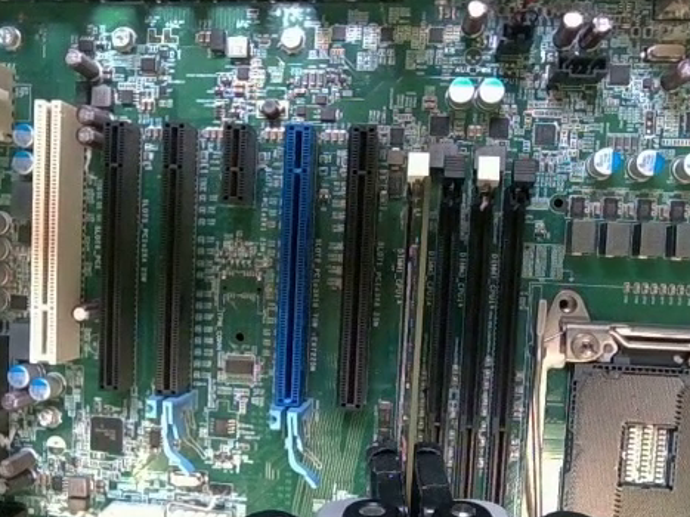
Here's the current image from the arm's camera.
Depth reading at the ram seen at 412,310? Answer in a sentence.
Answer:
It's roughly 18.9 cm from the lens.
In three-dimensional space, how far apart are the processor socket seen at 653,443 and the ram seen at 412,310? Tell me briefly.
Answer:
Approximately 8.8 cm.
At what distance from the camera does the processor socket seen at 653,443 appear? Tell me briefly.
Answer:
Approximately 17.9 cm.
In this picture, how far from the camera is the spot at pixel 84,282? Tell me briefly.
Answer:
Estimated at 20.4 cm.
